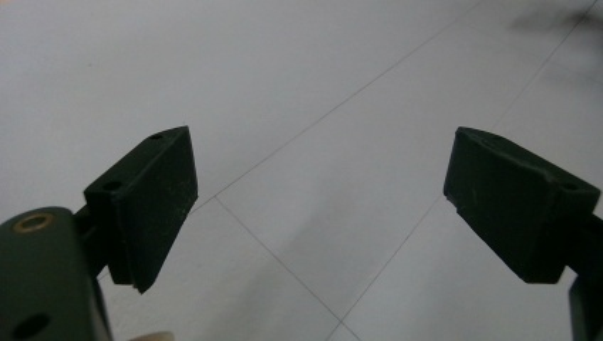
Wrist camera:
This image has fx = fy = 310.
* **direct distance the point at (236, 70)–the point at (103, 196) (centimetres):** 19.5
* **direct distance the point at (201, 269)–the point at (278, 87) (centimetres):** 14.2
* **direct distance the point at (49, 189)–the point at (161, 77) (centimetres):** 10.7
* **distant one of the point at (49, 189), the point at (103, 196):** point at (49, 189)
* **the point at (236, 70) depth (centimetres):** 23.9
